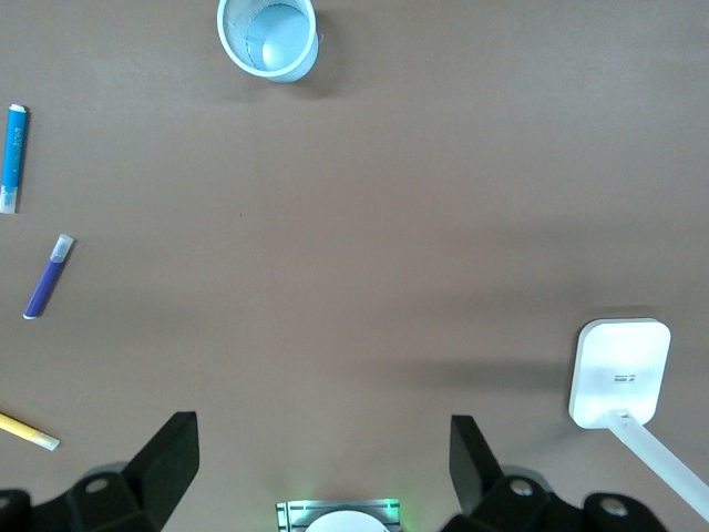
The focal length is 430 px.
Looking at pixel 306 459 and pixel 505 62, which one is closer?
pixel 505 62

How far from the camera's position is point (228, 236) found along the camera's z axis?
55.2 centimetres

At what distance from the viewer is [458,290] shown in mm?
578

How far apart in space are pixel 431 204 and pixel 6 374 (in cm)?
64.3

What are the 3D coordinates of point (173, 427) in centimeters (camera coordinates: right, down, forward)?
(-5.8, 5.1, 13.5)

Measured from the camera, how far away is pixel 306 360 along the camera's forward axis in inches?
23.89

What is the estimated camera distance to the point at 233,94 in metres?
0.501

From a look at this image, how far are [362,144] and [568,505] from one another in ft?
1.529

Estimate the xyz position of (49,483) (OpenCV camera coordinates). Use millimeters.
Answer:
(-484, 339, 667)

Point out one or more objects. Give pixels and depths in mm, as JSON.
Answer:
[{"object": "stalk", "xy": [665, 468], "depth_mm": 513}]

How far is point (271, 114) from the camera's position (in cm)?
50.9

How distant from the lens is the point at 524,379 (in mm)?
621

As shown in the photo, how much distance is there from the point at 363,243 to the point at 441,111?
18.6 centimetres

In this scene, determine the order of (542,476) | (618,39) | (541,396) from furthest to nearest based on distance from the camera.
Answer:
1. (542,476)
2. (541,396)
3. (618,39)

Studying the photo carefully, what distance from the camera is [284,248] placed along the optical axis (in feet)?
1.829

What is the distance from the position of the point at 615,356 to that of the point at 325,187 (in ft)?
1.518

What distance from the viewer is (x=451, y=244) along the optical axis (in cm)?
55.8
